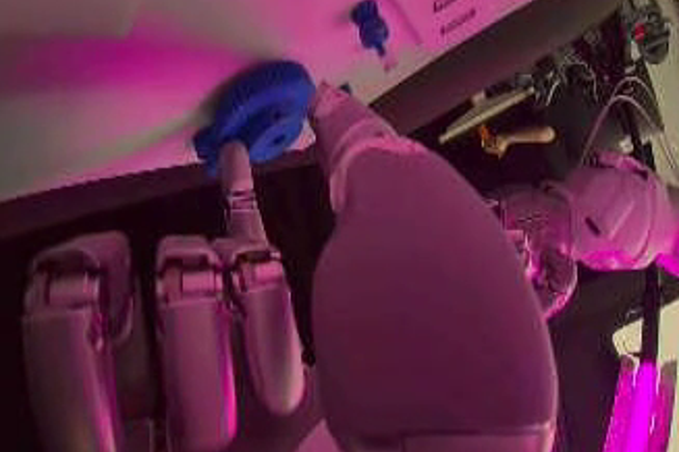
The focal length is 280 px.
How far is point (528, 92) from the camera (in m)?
1.15
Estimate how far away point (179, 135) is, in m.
0.15
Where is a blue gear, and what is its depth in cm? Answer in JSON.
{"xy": [264, 106], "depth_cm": 13.9}
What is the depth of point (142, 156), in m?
0.15
